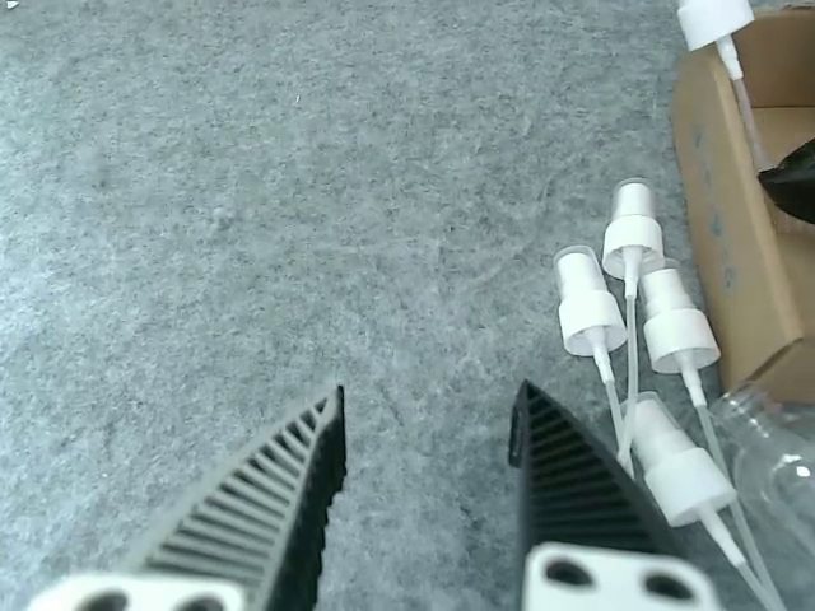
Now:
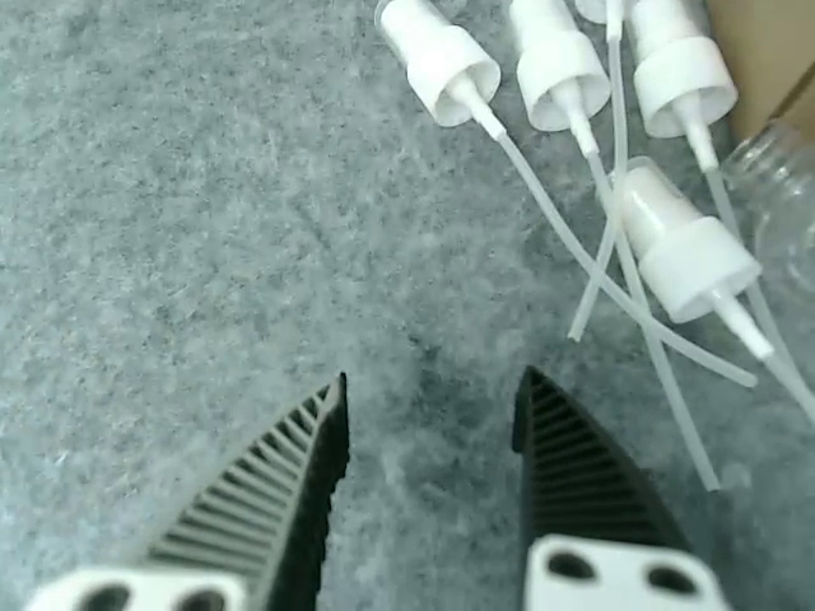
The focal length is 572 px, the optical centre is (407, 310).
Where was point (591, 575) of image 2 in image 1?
on the gripper
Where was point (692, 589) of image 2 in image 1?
on the gripper
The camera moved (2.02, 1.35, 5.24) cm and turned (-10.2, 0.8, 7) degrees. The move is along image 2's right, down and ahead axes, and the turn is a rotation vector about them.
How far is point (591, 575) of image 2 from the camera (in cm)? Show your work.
In image 1: it moves with the camera, so can't triangulate
Depth by eye ≈ 7.5 cm
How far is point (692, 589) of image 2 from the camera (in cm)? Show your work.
In image 1: it moves with the camera, so can't triangulate
Depth by eye ≈ 7.4 cm
